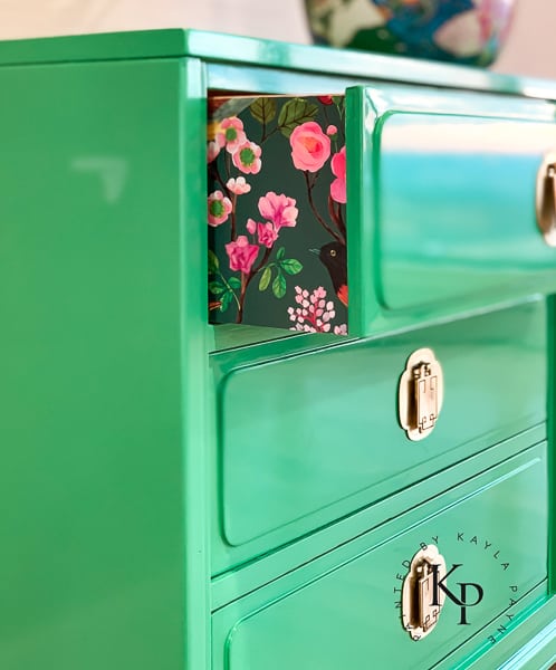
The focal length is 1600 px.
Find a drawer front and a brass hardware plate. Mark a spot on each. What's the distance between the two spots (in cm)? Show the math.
Drawer front: at (377, 572), depth ≈ 152.7 cm
Brass hardware plate: at (420, 394), depth ≈ 156.1 cm
Gap in the image plane ≈ 17.4 cm
Depth gap = 156.1 - 152.7 = 3.4 cm
Distance = √(gap in the image plane² + depth gap²) = √(17.4² + 3.4²) = 17.7 cm
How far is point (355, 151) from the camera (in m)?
1.239
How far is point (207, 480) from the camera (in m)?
1.319
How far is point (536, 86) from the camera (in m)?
1.689
